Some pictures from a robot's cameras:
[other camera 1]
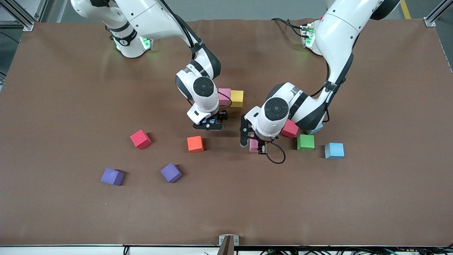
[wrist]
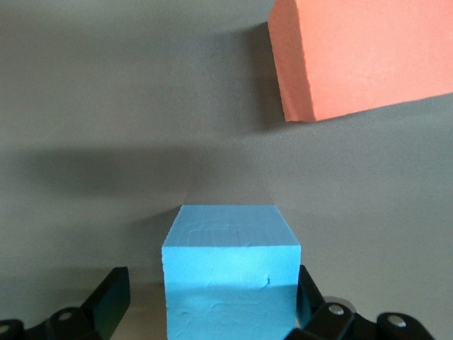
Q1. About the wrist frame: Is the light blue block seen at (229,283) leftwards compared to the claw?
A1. nope

